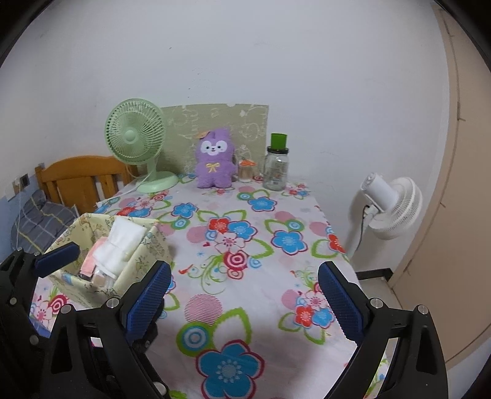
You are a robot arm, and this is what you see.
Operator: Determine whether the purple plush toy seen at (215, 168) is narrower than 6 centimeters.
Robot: No.
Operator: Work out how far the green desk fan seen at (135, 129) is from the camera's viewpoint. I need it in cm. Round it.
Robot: Approximately 46 centimeters.
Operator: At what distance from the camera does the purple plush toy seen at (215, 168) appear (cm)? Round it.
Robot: Approximately 62 centimeters.
